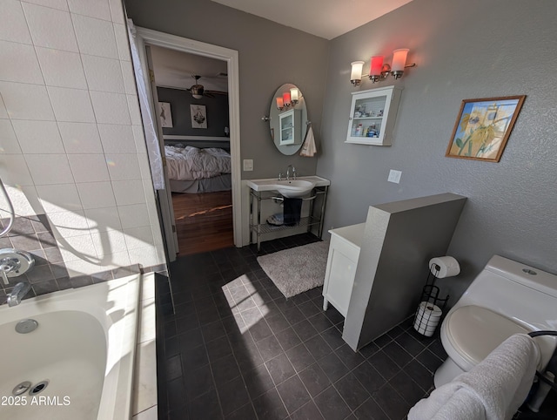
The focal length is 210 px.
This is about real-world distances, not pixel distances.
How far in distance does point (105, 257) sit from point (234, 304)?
3.32ft

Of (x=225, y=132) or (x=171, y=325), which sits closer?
(x=171, y=325)

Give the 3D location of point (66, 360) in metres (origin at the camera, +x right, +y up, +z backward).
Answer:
(-1.27, -0.90, -1.27)

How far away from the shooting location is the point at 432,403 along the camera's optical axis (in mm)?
685

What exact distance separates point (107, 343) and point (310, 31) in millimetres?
3155

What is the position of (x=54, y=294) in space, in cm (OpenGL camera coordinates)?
(-137, -52, -129)

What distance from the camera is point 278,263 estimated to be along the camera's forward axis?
237cm

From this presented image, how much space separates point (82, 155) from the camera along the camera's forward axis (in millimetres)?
1201

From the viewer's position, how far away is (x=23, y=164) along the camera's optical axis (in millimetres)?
1104

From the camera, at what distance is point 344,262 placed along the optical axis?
1.55 metres

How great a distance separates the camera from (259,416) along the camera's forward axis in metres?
1.12

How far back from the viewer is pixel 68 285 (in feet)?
4.43

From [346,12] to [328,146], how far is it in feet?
4.14

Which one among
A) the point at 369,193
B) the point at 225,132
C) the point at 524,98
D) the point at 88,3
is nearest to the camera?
the point at 88,3

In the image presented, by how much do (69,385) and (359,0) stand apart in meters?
3.31

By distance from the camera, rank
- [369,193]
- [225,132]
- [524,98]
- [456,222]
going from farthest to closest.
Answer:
[225,132]
[369,193]
[456,222]
[524,98]

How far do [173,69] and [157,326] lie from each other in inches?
173

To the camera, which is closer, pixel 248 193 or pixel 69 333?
pixel 69 333

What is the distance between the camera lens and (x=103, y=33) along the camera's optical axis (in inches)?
43.4

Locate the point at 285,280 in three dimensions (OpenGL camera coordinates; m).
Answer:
(0.07, -0.70, -2.12)

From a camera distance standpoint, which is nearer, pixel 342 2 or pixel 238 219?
pixel 342 2

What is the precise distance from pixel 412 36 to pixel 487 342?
7.21ft

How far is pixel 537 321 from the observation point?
1146 mm
